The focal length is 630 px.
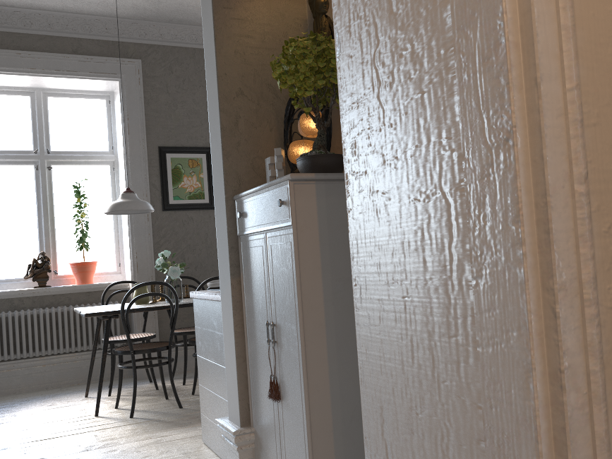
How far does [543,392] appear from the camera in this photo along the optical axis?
1.98 feet

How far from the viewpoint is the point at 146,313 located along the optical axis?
18.4ft

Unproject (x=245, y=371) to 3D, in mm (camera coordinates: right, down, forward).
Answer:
(-263, 618, 2725)

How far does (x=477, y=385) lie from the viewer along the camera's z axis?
680 mm

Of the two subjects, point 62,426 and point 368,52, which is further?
point 62,426

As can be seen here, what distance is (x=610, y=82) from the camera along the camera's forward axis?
635 millimetres

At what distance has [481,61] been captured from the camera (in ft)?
2.14

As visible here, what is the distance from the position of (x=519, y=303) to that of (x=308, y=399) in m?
1.61

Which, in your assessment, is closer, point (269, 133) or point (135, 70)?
point (269, 133)

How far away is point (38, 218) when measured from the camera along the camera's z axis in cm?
594

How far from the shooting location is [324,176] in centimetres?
220

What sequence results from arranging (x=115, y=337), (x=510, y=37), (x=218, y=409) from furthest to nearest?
(x=115, y=337)
(x=218, y=409)
(x=510, y=37)

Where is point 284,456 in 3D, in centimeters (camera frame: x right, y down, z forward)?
(-8, 86, 236)

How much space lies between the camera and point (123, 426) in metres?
4.10

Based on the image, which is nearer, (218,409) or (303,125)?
(303,125)

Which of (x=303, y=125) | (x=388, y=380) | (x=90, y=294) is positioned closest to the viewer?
(x=388, y=380)

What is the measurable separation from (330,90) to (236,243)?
799 millimetres

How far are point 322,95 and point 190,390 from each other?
3.34 m

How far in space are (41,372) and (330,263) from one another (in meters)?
4.39

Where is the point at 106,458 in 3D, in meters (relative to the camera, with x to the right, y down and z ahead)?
(-1.07, 1.23, 3.40)

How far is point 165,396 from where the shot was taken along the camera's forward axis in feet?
15.8

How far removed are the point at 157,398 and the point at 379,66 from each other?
4.49 m

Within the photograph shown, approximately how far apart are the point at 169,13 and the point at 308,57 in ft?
13.0
